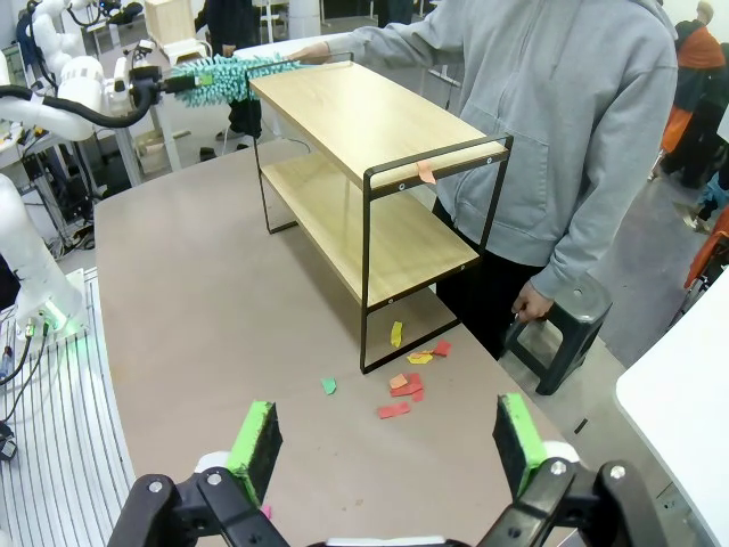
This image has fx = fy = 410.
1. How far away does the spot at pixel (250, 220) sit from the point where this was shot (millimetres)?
The camera is 901 mm from the spot at pixel (250, 220).
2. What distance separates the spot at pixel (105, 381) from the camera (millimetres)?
Maybe 755 mm.
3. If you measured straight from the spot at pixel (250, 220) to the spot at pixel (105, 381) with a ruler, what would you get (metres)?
About 0.490 m.
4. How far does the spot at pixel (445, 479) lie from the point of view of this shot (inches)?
20.6 in.
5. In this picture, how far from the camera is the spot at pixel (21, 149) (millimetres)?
That's 1612 mm.
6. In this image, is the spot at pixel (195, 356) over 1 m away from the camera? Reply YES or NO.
NO.
